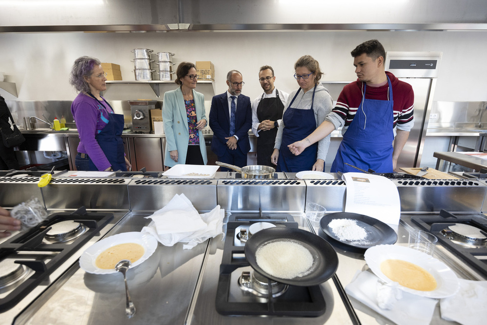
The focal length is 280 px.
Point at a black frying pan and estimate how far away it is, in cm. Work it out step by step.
Position in the image: (304, 239)
Endpoints: (247, 240), (337, 266)
Span in pixels = √((337 − 247)² + (266 − 240)²) = 94 px
True span ≈ 27.9 cm
Distance from the camera = focal length × true span / span in pixels = 280 × 27.9 / 94 = 83.1 cm
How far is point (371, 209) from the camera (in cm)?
111.6
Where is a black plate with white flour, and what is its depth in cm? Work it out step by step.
Position in the image: (361, 221)
Endpoints: (319, 223), (396, 237)
Span in pixels = √((396 − 319)² + (237 − 223)²) = 78 px
True span ≈ 27.7 cm
Distance from the camera = focal length × true span / span in pixels = 280 × 27.7 / 78 = 99.4 cm
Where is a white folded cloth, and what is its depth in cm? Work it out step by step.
Position in the image: (184, 223)
Endpoints: (142, 228), (222, 222)
Span in pixels = √((222 − 142)² + (228 − 222)²) = 80 px
True span ≈ 29.2 cm
Distance from the camera = focal length × true span / span in pixels = 280 × 29.2 / 80 = 102.2 cm
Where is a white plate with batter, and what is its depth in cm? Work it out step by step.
Position in the image: (419, 260)
Endpoints: (366, 250), (458, 286)
Span in pixels = √((458 − 366)² + (286 − 250)²) = 99 px
True span ≈ 28.5 cm
Distance from the camera = focal length × true span / span in pixels = 280 × 28.5 / 99 = 80.6 cm
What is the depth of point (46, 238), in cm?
97.1
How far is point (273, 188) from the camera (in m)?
1.171
